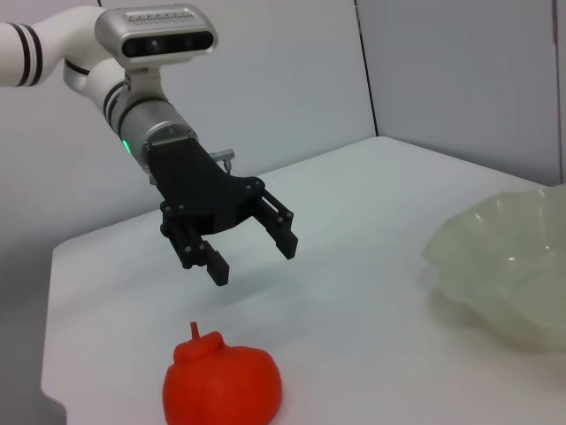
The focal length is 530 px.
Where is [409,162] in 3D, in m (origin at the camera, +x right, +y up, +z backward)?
(0.187, 0.080, -0.838)

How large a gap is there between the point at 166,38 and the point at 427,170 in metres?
0.487

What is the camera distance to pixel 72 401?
47.7 cm

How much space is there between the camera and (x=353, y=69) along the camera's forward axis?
951mm

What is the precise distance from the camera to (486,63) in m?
0.700

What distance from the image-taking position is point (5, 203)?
2.647 feet

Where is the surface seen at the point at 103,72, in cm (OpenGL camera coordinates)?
(-17.4, 13.3, -50.6)

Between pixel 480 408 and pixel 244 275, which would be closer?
pixel 480 408

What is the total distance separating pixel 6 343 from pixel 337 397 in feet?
2.233

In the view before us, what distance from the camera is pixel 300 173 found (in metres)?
0.904

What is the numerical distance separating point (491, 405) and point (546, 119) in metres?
0.408

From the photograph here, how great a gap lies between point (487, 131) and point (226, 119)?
40.9 centimetres

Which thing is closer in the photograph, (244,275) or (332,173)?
(244,275)

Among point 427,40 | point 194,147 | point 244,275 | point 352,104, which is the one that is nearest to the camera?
point 194,147

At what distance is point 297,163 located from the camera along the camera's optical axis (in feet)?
3.143

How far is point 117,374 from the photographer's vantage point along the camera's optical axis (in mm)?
500

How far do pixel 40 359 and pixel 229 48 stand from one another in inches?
23.55

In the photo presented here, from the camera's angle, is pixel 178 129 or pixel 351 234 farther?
pixel 351 234

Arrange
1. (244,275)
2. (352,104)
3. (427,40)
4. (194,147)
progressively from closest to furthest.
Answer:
(194,147), (244,275), (427,40), (352,104)

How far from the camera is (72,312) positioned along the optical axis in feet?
2.059

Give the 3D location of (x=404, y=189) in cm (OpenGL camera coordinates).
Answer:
(16.1, 3.4, -74.6)

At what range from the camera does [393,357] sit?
0.437 m

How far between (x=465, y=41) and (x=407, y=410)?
0.523m
